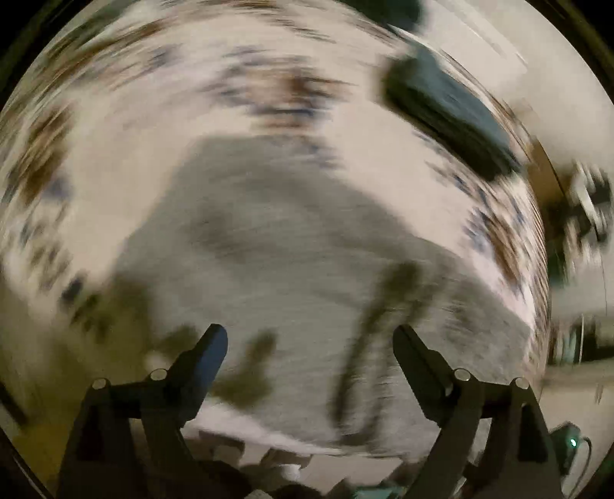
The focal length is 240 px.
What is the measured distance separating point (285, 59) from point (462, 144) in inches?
15.07

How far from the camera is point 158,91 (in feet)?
0.814

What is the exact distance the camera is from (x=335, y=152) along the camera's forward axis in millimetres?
301

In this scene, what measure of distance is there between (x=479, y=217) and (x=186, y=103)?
54.7 centimetres

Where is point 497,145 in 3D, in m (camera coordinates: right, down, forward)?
(0.369, -0.224, 0.310)

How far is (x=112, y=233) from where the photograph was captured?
0.203 meters

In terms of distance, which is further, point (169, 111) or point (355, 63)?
point (355, 63)

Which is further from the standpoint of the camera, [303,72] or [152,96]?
[303,72]

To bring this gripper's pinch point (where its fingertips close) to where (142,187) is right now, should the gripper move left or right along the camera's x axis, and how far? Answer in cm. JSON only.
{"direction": "left", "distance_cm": 19.9}

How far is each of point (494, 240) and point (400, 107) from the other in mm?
325

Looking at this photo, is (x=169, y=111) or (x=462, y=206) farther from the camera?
(x=462, y=206)

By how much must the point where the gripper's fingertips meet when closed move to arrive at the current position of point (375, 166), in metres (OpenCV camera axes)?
(0.096, -0.167, 0.177)

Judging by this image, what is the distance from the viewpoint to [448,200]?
337 mm

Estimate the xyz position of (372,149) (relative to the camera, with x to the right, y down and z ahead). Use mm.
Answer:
(96, -165, 316)

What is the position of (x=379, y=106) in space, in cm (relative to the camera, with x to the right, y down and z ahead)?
(13.0, -28.2, 35.4)

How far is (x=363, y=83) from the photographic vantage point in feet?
1.219

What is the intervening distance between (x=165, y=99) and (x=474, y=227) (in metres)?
0.567

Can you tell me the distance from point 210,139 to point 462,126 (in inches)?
16.60

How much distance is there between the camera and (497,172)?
0.366 meters

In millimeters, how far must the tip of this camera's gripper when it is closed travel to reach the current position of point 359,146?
281

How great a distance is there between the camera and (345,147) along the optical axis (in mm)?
307

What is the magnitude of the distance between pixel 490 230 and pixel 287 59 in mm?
528

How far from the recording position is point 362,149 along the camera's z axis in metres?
0.311

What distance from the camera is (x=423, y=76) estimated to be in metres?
0.315
